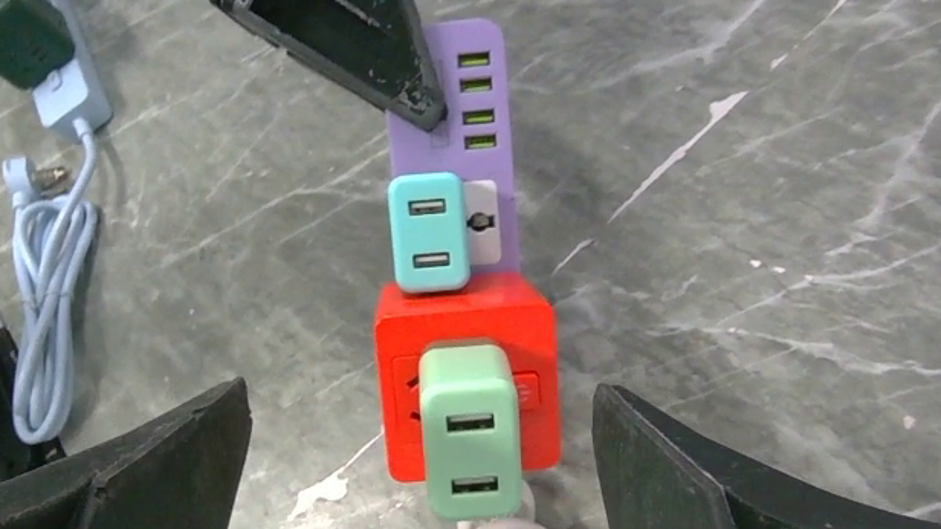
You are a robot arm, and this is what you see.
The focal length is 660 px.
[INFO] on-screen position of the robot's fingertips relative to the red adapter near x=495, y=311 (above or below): below
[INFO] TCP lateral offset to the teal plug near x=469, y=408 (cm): right: 1.2
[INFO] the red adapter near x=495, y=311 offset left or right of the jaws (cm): right: 2.1
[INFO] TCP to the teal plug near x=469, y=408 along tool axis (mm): 16
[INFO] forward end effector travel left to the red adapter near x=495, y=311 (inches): 2.3
